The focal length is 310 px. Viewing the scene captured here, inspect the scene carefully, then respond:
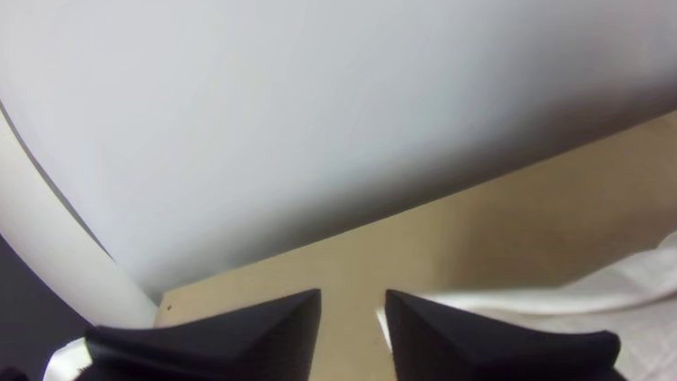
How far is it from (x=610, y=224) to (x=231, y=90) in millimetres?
442

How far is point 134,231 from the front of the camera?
0.547 metres

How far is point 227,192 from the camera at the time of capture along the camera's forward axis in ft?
1.615

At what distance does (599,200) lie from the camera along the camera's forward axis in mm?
171

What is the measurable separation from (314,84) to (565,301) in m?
0.366

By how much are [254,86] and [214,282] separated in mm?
255

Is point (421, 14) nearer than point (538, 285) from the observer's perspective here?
No

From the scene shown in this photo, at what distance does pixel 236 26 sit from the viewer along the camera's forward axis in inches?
13.73

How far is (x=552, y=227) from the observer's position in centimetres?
17.8

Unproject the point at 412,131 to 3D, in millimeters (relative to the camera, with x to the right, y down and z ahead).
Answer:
(104, -84, 429)

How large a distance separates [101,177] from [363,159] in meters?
0.493

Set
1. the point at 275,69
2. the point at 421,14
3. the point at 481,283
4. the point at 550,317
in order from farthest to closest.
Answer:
the point at 275,69
the point at 421,14
the point at 481,283
the point at 550,317

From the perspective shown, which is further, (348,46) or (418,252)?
(348,46)

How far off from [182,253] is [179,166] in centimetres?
21.1

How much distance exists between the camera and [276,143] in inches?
17.48

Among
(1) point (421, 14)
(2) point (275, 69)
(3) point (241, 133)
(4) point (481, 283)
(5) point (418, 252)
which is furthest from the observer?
(3) point (241, 133)

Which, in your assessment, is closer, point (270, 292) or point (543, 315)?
point (543, 315)

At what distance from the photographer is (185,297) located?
29.2 cm

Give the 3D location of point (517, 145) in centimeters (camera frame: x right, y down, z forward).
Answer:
(27.6, -7.5, 42.7)

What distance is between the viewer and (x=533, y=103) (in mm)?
391

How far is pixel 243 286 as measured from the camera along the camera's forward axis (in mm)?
268

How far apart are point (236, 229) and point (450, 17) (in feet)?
1.564

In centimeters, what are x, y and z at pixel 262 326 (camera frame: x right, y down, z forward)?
(-1.7, 2.9, 6.1)
